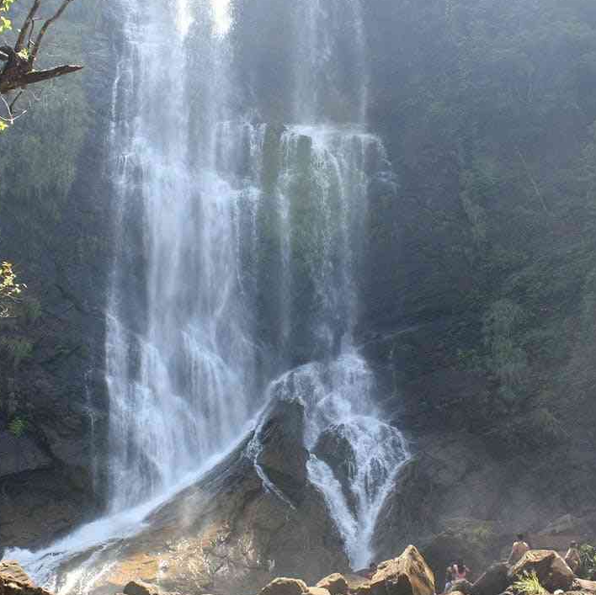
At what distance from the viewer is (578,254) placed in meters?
33.5

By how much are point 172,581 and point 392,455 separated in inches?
364

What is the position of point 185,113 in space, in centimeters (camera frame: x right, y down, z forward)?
(-516, -844, 3796)

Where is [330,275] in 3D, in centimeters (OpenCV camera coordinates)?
(142, -95, 3592)

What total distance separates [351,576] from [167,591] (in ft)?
17.7

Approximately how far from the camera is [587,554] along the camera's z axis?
2012 centimetres

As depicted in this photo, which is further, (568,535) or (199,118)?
(199,118)

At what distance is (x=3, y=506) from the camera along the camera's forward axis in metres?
26.5

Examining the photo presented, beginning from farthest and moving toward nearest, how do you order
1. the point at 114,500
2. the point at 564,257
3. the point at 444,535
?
the point at 564,257 → the point at 114,500 → the point at 444,535

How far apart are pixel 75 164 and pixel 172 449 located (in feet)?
42.4

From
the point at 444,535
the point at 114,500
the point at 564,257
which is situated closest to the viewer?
the point at 444,535

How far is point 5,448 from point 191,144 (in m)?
16.1

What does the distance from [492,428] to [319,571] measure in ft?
29.4

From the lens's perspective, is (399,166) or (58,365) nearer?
(58,365)

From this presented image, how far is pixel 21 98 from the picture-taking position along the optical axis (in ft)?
114

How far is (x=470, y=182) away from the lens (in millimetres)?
37276

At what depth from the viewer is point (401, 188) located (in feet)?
123

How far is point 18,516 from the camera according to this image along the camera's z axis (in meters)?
26.5

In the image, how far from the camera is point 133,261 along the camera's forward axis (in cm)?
3393

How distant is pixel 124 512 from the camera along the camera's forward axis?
91.0ft

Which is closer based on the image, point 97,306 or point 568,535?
point 568,535

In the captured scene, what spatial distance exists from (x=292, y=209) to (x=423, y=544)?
55.3ft

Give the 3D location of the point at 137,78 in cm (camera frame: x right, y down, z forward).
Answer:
(-739, -1007, 3820)
